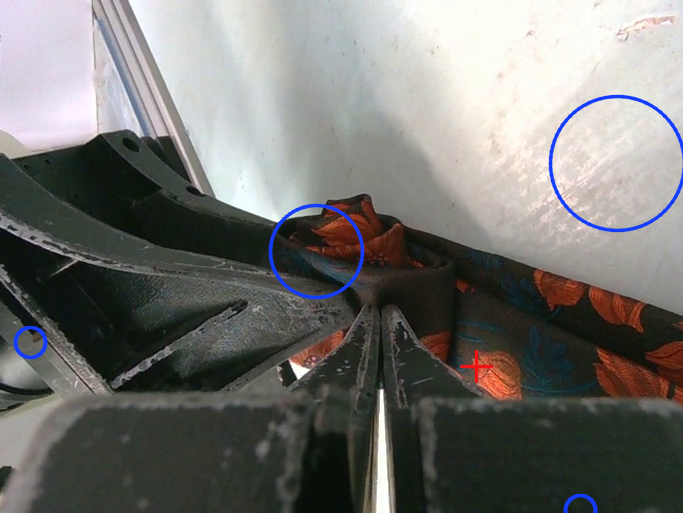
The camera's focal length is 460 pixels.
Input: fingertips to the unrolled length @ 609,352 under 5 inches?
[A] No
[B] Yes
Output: [B] Yes
